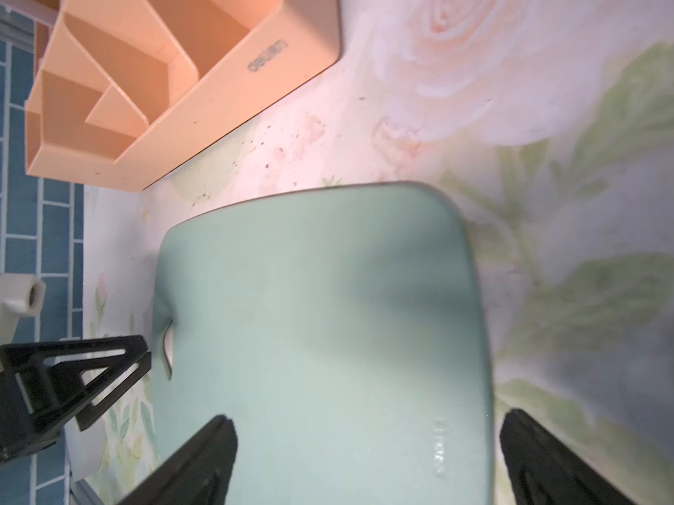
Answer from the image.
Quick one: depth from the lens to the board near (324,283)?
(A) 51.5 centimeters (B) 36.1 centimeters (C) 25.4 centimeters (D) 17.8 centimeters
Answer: D
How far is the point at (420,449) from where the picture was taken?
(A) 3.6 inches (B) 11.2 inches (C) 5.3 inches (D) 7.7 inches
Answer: C
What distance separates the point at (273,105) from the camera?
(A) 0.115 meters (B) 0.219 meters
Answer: B
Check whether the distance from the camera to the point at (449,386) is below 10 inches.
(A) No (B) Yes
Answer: B
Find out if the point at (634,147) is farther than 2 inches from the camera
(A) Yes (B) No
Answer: A
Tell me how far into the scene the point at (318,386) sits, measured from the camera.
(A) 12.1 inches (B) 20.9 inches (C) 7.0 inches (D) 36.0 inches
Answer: C
